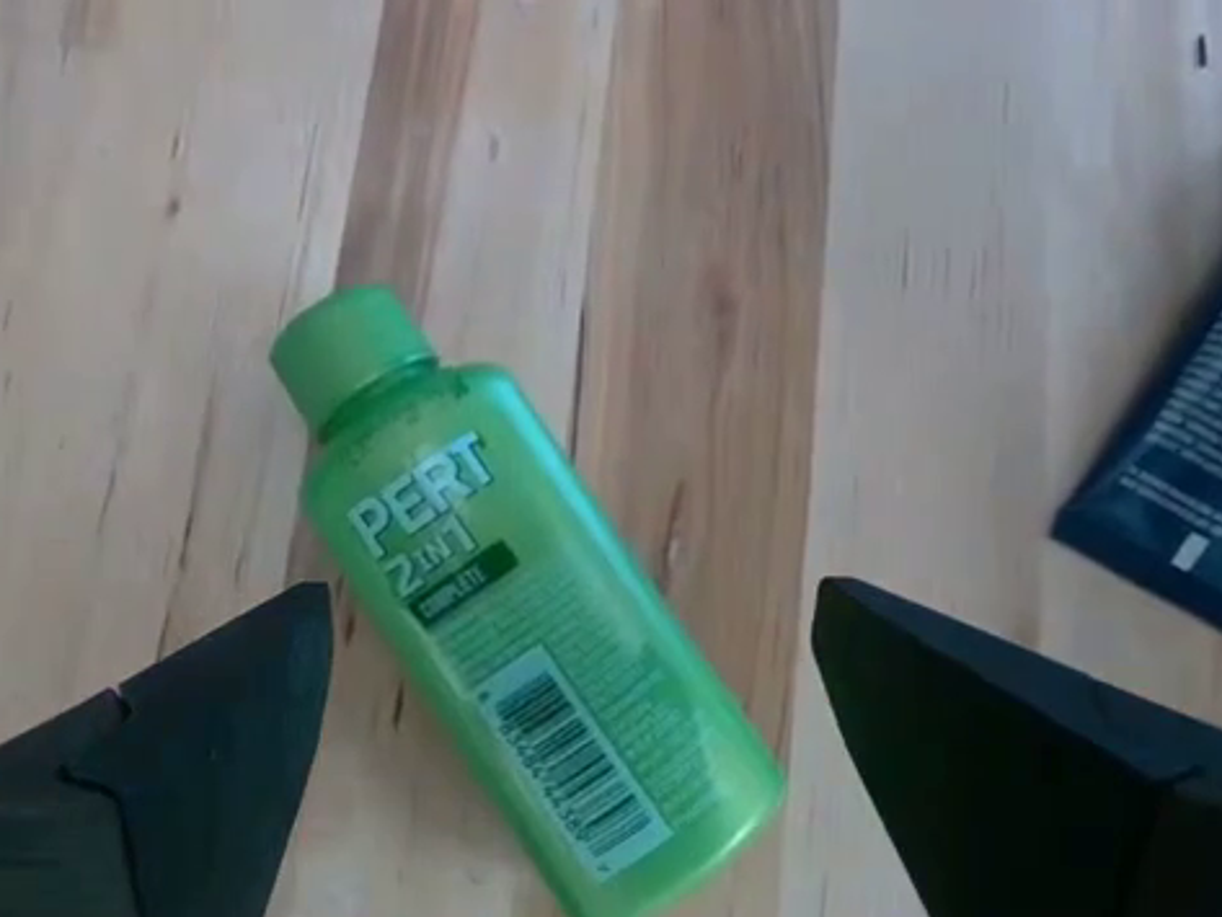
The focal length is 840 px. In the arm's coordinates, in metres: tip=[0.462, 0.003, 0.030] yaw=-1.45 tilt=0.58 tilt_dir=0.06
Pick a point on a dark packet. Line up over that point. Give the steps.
Dark packet: pixel (1218, 440)
Going straight down, the gripper lands at: (587, 607)
Gap right in the picture ≈ 0.110 m
Gap up in the picture ≈ 0.030 m
Picture right, in the arm's axes = (cos(yaw), sin(yaw)) = (cos(-1.45), sin(-1.45)) = (0.121, -0.993)
Picture up, in the arm's axes = (-sin(yaw), cos(yaw)) = (0.993, 0.121)
Move = gap right × picture right + gap up × picture up = 0.110 × (0.121, -0.993) + 0.030 × (0.993, 0.121) = (0.043, -0.106) m
Goal = tip + move = (0.462, 0.003) + (0.043, -0.106) = (0.505, -0.103) m
Distance to move = √(0.043² + (-0.106)²) = 0.114 m
Lined up already (within 0.02 m)? 0.114 ≥ 0.02, so no
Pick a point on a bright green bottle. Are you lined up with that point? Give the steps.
Bright green bottle: pixel (507, 644)
Going straight down, the gripper lands at: (587, 607)
Gap right in the picture ≈ -0.011 m
Gap up in the picture ≈ -0.005 m
Picture right, in the arm's axes = (cos(yaw), sin(yaw)) = (cos(-1.45), sin(-1.45)) = (0.121, -0.993)
Picture up, in the arm's axes = (-sin(yaw), cos(yaw)) = (0.993, 0.121)
Move = gap right × picture right + gap up × picture up = -0.011 × (0.121, -0.993) + (-0.005) × (0.993, 0.121) = (-0.006, 0.010) m
Goal = tip + move = (0.462, 0.003) + (-0.006, 0.010) = (0.456, 0.013) m
Distance to move = √((-0.006)² + 0.010²) = 0.012 m
Lined up (within 0.02 m)? 0.012 < 0.02, so yes
